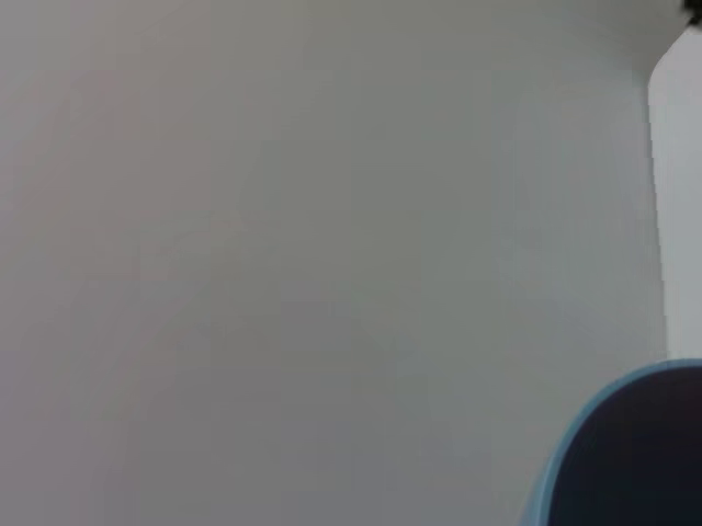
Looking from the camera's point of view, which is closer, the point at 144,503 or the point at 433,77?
the point at 144,503

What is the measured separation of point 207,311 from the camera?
390 mm

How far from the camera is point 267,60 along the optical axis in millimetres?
495

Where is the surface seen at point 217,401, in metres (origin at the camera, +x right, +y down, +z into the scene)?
(-0.069, 0.075, 0.369)

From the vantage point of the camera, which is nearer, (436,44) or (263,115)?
(263,115)

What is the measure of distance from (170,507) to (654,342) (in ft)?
1.190

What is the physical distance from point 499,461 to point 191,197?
0.823 ft

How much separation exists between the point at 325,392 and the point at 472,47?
356 mm

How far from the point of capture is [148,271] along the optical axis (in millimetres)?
389

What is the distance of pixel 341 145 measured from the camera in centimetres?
48.5

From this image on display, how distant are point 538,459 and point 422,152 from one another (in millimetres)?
236

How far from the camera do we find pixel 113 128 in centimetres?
42.2

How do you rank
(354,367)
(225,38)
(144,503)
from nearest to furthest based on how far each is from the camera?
(144,503), (354,367), (225,38)

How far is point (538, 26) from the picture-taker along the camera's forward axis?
0.646m

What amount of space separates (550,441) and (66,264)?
1.024 ft

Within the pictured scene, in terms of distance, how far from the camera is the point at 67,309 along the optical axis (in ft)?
1.197

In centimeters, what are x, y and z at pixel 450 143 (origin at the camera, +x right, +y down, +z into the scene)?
(8.4, -9.7, 52.9)

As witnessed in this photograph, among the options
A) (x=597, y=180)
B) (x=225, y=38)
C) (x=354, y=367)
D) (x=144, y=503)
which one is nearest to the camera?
(x=144, y=503)

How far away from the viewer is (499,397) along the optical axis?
1.422 ft

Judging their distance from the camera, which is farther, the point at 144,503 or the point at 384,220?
the point at 384,220

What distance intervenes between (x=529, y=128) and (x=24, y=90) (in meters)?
0.387

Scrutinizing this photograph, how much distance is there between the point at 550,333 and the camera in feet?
1.555

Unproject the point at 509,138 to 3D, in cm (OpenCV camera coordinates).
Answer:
(13.8, -10.6, 55.7)
